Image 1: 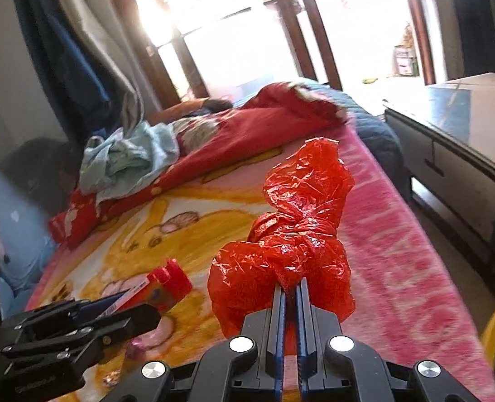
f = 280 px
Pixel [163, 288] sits 17.3 cm from the camera.
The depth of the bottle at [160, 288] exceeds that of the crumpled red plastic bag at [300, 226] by 2.7 cm.
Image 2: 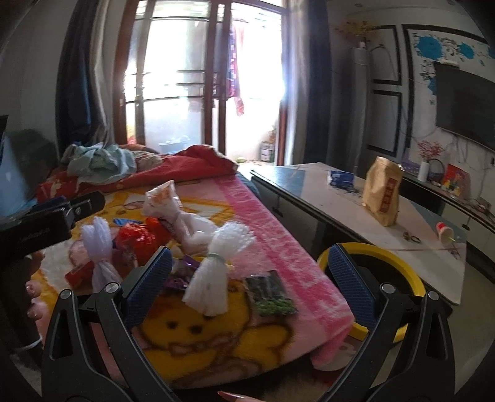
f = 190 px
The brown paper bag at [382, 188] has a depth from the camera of 61.5 cm.
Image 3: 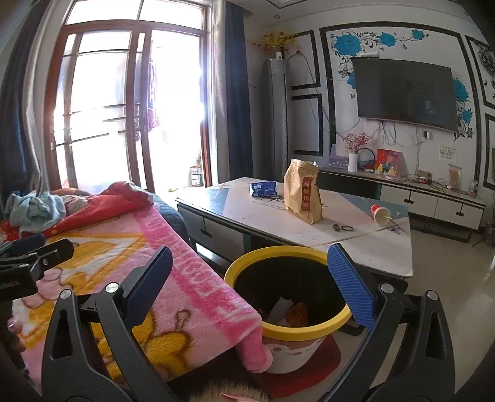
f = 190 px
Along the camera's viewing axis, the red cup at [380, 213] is 67.5 cm out.
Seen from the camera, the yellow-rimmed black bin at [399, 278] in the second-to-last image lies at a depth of 31.5 cm.
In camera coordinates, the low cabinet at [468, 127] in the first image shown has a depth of 57.6 cm.
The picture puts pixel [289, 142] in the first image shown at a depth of 52.6 cm.
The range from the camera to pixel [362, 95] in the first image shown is 225.9 cm.
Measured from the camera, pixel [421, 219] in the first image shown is 94.2 cm away.
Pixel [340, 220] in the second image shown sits 67.0 cm from the camera.
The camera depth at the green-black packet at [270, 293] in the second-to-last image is 21.2 cm.
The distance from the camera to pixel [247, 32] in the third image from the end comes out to 143.2 cm.
